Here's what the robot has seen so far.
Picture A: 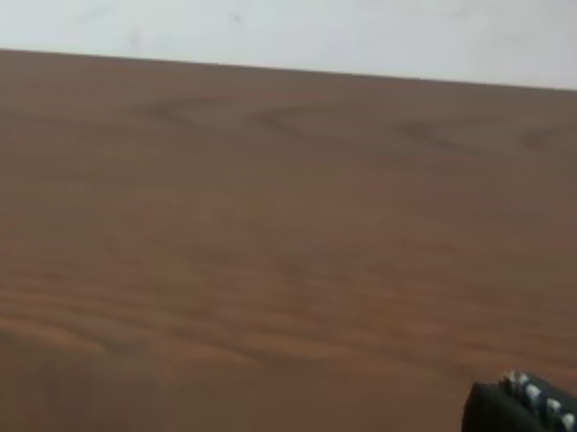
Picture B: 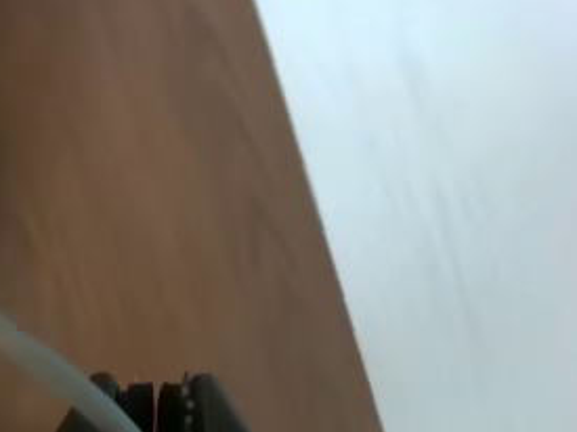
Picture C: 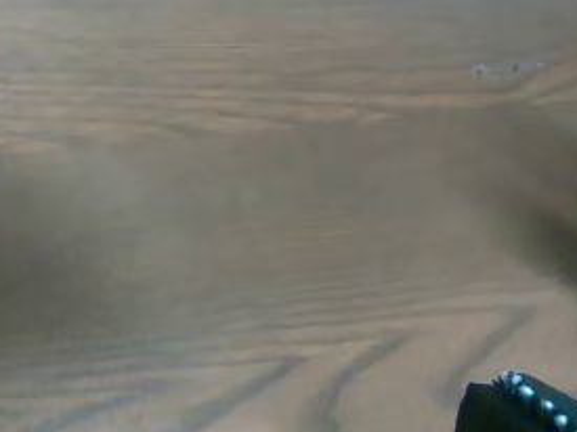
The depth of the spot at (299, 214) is 51 cm.
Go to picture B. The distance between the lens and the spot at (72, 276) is 50 cm.
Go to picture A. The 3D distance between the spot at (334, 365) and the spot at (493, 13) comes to 40 cm.
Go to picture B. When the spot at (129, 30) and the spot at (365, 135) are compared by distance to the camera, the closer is the spot at (129, 30).
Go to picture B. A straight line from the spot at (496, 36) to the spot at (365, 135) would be 16 cm long.
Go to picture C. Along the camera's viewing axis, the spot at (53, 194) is 45 cm out.
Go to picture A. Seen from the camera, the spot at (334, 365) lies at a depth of 33 cm.
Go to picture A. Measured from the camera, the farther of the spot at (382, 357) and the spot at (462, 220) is the spot at (462, 220).
